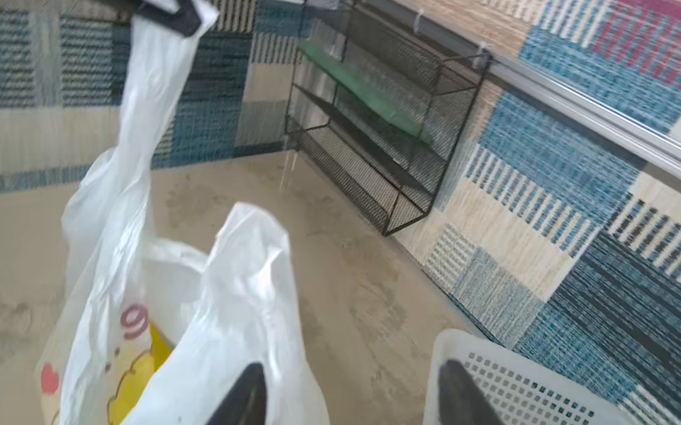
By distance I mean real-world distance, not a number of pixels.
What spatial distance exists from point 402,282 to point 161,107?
561 millimetres

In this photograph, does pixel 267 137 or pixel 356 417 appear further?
pixel 267 137

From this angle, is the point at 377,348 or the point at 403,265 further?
the point at 403,265

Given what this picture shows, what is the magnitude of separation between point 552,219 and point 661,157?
0.556 feet

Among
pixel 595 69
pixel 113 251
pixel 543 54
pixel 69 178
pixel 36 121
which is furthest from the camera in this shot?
pixel 69 178

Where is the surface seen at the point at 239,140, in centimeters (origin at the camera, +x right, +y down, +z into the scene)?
(-23.3, -16.0, 92.1)

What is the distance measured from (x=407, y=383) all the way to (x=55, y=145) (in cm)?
67.7

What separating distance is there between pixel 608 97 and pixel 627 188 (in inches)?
4.53

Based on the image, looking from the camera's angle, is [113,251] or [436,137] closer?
[113,251]

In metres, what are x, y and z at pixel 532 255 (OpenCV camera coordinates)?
(0.308, 0.061, 0.634)

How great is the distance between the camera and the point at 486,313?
71.8cm

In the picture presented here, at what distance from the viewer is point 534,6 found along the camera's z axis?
1.743ft

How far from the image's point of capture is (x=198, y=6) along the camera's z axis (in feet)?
0.812

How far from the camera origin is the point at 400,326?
0.665 m

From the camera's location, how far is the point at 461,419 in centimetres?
8.2

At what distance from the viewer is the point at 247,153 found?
96.4cm

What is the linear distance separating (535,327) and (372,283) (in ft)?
0.895

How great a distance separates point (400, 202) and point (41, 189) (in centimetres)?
61.6

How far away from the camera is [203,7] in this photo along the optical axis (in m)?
0.249

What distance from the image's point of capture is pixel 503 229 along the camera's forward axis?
0.661 meters

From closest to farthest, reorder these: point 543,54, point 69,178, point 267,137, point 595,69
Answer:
point 595,69 → point 543,54 → point 69,178 → point 267,137

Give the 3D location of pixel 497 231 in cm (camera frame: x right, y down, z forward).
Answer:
(26.7, 2.8, 67.1)

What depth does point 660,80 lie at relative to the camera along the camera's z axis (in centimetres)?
45.0
